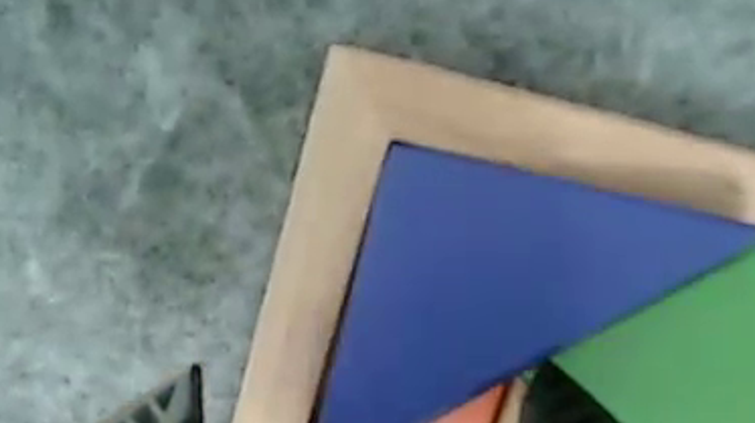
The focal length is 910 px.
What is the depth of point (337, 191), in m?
0.124
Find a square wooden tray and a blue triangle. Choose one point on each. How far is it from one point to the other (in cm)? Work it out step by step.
Square wooden tray: at (377, 100), depth ≈ 11.9 cm
Blue triangle: at (490, 264), depth ≈ 12.5 cm
Offset in the image plane ≈ 2.7 cm
Depth offset = 12.5 - 11.9 = 0.6 cm
Distance = sqrt(offset in the image plane^2 + depth offset^2) = sqrt(2.7^2 + 0.6^2) = 2.8 cm
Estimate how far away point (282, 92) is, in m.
0.120
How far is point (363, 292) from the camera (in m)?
0.127
